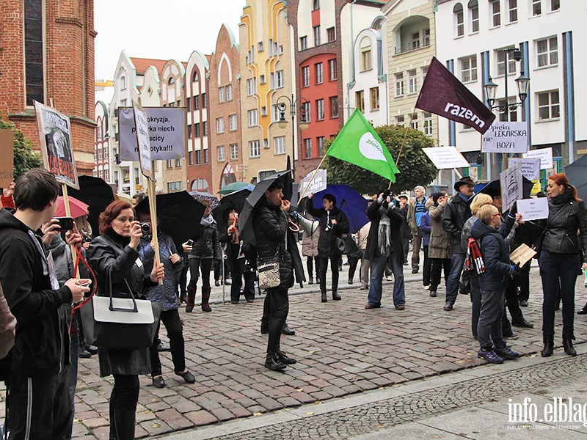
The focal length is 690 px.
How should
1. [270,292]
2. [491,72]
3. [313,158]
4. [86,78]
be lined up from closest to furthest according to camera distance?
[270,292] < [86,78] < [491,72] < [313,158]

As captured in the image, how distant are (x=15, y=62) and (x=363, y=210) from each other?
17.3 m

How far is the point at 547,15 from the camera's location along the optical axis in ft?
125

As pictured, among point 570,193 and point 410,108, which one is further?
point 410,108

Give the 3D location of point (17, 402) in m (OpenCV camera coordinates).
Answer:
(-1.47, 0.97, 3.65)

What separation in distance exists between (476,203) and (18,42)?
21.9 metres

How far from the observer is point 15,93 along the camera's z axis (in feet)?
81.8

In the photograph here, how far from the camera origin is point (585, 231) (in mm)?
7648

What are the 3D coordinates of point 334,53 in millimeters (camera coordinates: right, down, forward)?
(3208, -13094, 54219)

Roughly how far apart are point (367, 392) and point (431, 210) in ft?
20.3

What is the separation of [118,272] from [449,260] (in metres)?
8.25

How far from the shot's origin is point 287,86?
2312 inches

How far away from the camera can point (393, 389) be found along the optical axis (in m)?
6.38

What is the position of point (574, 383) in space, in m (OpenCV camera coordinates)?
(2.59, 1.51, 6.35)

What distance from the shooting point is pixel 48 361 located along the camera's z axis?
3652 millimetres

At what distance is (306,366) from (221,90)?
6187cm

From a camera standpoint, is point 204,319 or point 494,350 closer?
point 494,350

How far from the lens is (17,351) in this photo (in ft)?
11.8

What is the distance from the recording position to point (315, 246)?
15.3 metres

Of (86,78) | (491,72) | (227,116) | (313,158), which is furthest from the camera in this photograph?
(227,116)

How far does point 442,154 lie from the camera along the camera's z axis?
1377 cm

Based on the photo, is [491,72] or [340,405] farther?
[491,72]

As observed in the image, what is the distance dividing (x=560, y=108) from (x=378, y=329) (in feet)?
106
